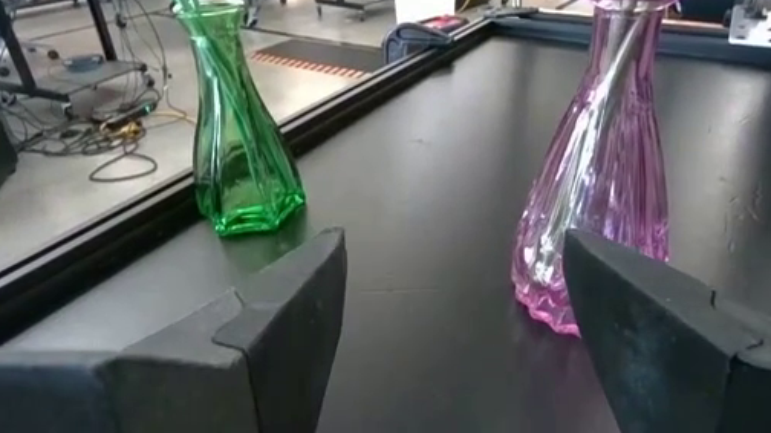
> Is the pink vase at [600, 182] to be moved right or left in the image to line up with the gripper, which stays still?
left
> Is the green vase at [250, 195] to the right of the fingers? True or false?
false
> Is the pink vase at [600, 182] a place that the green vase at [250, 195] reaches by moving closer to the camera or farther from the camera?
closer
